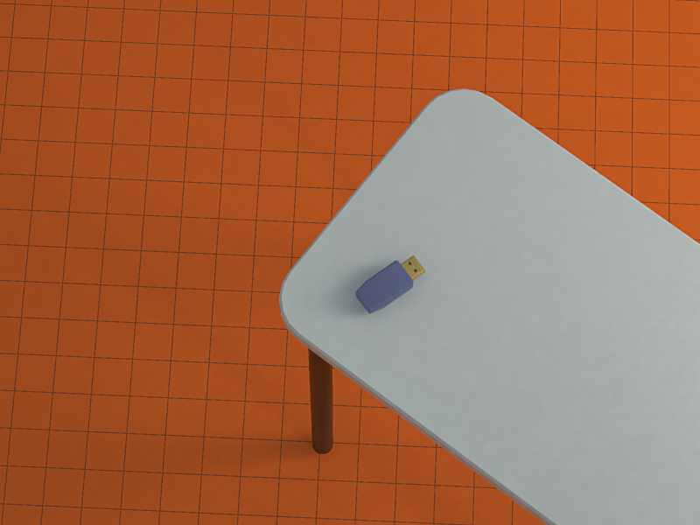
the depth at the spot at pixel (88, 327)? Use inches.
About 44.5 inches
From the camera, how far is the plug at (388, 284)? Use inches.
About 35.8 inches
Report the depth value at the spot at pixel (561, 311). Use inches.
About 36.0 inches
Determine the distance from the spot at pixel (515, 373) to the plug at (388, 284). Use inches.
About 2.4 inches
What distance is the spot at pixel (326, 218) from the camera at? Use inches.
About 45.2 inches
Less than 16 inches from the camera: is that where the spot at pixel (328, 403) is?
No
